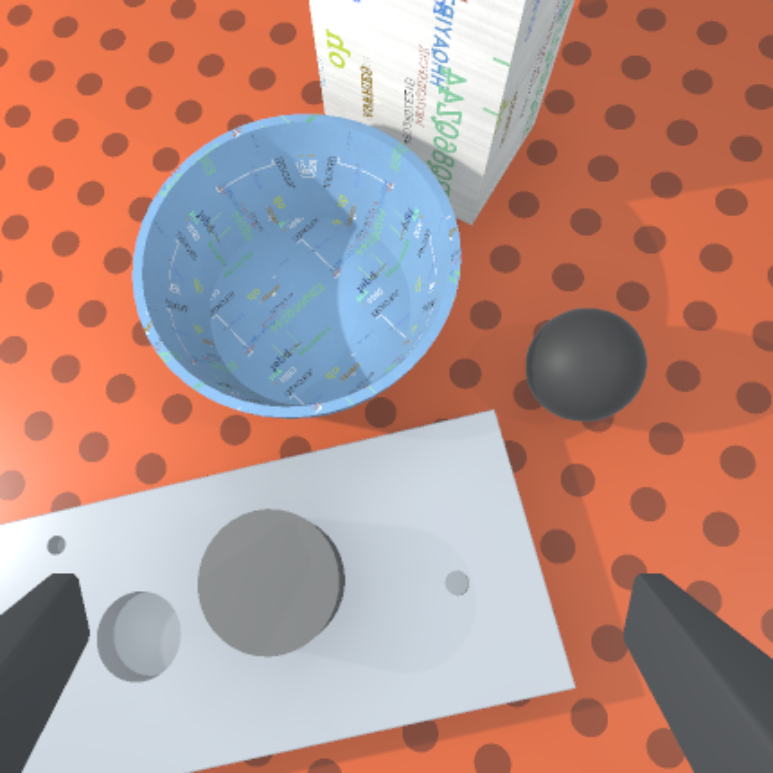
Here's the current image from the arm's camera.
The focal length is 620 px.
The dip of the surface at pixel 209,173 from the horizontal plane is 78 degrees.
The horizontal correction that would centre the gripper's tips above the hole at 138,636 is 3.5 in.
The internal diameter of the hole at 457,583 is 0.3 in.
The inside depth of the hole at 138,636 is 0.6 in.
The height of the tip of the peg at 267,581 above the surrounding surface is 1.1 in.
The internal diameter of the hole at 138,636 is 1.3 in.
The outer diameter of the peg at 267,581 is 1.9 in.
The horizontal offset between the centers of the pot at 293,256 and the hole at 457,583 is 5.1 in.
